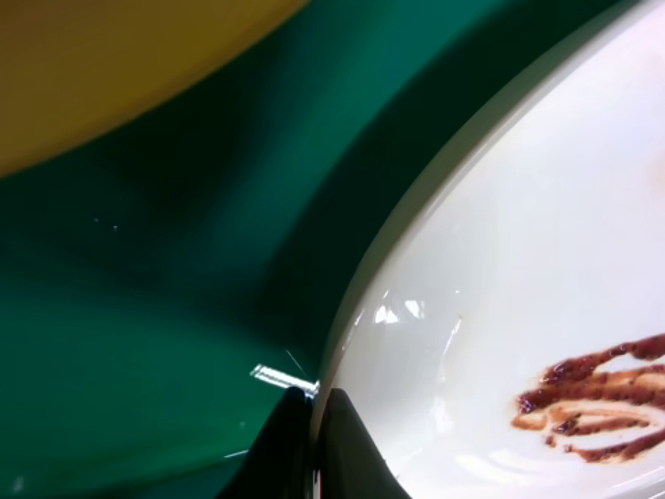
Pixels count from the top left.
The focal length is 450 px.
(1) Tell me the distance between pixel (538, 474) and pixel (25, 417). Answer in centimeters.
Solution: About 14.2 cm
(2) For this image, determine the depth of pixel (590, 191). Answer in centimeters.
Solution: About 9.6 cm
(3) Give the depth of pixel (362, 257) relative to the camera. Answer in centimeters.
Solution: About 9.7 cm
